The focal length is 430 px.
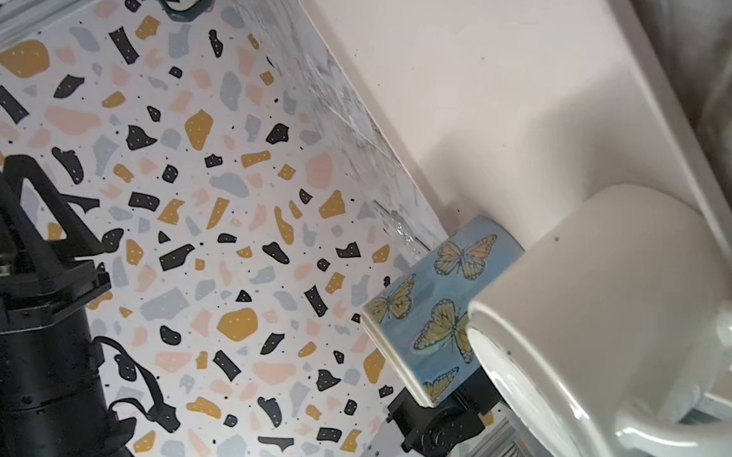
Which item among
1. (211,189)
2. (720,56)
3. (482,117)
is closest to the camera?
(720,56)

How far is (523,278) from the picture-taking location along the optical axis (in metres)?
0.150

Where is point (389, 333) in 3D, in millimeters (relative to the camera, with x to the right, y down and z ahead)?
(17, 64, 275)

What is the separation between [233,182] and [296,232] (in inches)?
5.28

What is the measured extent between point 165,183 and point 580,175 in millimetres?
771

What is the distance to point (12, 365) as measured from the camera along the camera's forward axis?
32.8 centimetres

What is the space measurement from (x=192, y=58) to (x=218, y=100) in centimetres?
7.4

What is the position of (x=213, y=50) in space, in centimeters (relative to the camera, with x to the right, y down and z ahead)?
(-25.1, -28.4, 83.6)

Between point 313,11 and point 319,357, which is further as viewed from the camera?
point 319,357

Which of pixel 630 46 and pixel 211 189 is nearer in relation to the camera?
pixel 630 46

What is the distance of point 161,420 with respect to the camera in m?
0.804

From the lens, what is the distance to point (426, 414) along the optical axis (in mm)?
476

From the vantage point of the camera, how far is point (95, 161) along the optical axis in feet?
2.671

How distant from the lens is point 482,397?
1.609 feet

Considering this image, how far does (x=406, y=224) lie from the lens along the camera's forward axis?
59.0 centimetres

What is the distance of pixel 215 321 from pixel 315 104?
1.339ft

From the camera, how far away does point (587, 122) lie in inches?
6.28

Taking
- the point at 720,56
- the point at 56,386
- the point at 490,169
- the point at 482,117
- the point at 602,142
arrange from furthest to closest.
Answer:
the point at 56,386 → the point at 490,169 → the point at 482,117 → the point at 602,142 → the point at 720,56

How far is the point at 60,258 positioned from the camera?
372 mm

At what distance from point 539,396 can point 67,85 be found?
0.897m

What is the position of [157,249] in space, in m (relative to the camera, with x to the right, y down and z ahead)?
(-0.343, 0.037, 0.818)

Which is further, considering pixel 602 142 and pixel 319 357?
pixel 319 357

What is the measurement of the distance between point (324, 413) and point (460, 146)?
0.675 meters
